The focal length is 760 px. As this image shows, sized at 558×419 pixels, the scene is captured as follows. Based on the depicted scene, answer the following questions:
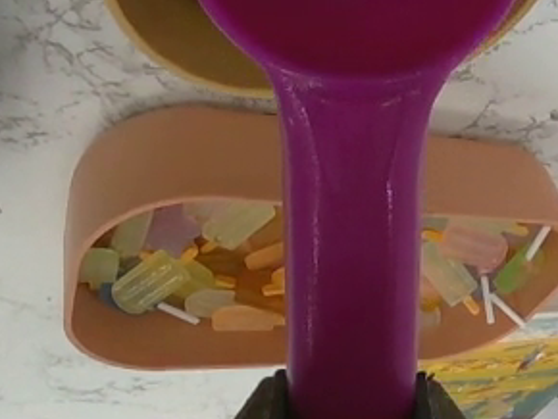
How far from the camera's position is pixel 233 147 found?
232mm

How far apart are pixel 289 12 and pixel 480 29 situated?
0.025m

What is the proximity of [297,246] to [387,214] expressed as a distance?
15 mm

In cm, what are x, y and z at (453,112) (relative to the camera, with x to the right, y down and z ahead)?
(6.3, -3.5, 27.0)

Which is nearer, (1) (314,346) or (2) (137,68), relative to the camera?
(1) (314,346)

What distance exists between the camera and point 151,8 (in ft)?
0.545

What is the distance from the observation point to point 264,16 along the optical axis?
3.97 inches

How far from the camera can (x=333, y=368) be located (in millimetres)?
119

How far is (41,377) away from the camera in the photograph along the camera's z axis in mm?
365

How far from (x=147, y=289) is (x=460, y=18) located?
19.9 centimetres

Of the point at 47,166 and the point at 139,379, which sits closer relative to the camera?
the point at 47,166

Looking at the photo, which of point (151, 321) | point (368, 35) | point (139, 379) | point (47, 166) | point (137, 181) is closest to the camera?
point (368, 35)

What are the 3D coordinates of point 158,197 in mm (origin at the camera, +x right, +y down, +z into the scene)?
(-33, -3, 216)

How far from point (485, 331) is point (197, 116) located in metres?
0.164

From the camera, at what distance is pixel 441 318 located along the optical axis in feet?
1.082

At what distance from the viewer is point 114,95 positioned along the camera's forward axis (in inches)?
9.43

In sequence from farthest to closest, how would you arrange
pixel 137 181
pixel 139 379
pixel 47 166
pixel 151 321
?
pixel 139 379, pixel 151 321, pixel 47 166, pixel 137 181

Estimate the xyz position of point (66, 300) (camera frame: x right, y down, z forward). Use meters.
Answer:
(-0.067, 0.029, 0.244)

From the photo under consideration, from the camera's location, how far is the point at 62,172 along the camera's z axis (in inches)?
10.30

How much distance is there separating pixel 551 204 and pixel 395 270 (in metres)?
0.170

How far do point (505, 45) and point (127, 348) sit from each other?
0.172m

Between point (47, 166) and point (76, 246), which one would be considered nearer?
point (76, 246)

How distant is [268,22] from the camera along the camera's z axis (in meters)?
0.101
